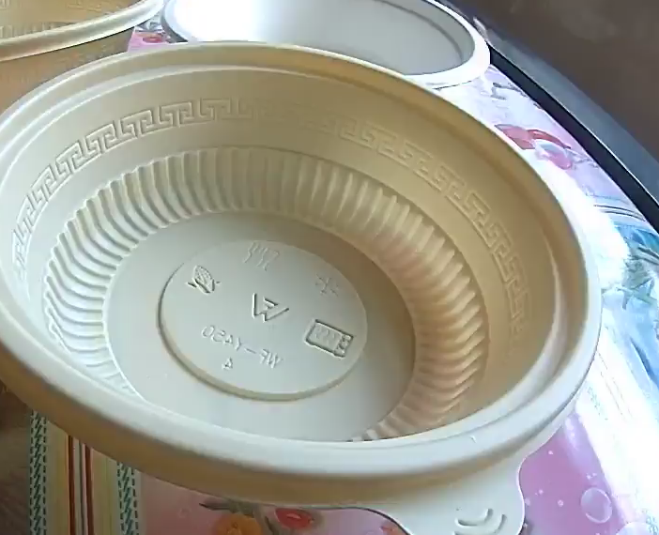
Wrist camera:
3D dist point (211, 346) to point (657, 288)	20.2 centimetres
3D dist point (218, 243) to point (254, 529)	8.7 centimetres
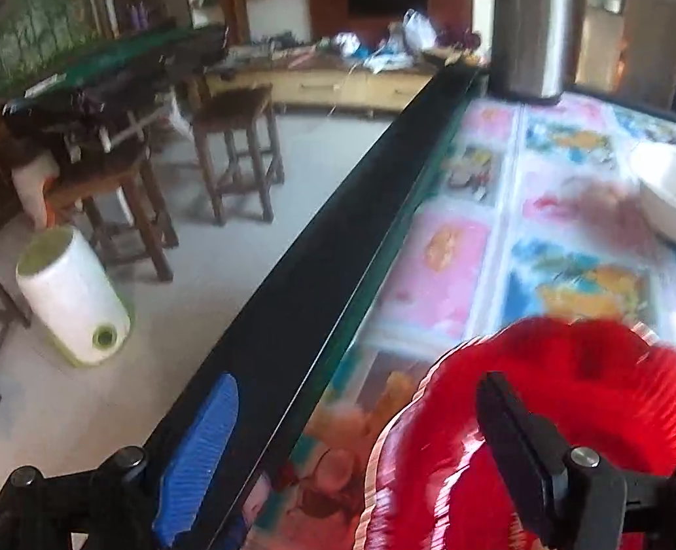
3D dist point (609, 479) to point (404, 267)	23.3 centimetres
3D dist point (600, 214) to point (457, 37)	215.0 centimetres
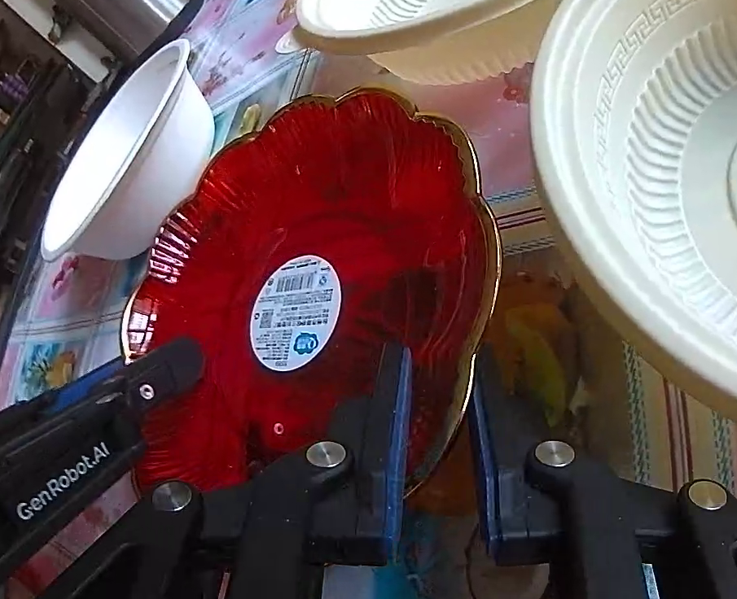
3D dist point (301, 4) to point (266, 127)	5.5 centimetres
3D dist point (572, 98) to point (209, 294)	15.1 centimetres
